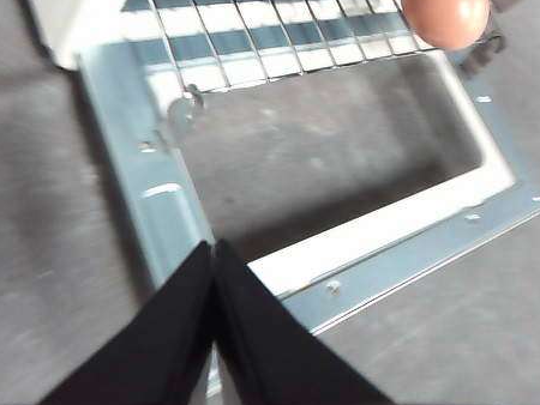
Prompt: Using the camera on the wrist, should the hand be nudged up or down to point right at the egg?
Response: up

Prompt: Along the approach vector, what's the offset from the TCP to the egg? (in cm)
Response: 24.3 cm

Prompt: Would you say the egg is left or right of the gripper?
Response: right

